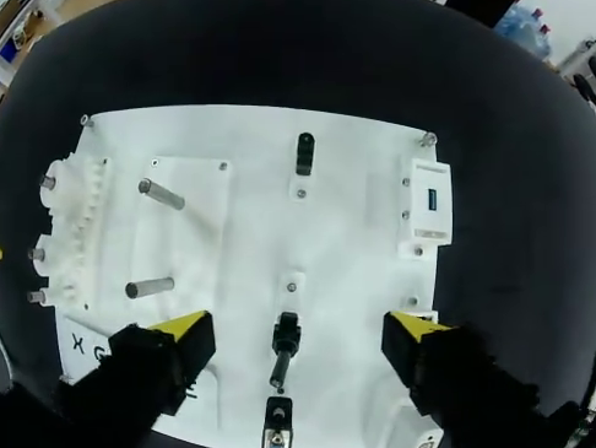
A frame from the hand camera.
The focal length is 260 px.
camera-to-point (438, 264) distance:
15.7 centimetres
Euclidean distance point (351, 100) to point (342, 384):
19.6 centimetres
d(point (207, 383), point (374, 205)):
15.8 centimetres
nearer to lens (point (351, 100) / point (207, 383)):
point (207, 383)
point (124, 182) camera distance:
15.6 centimetres
d(point (438, 264), point (107, 303)):
23.7 centimetres
point (107, 303) camera range:
14.5 centimetres
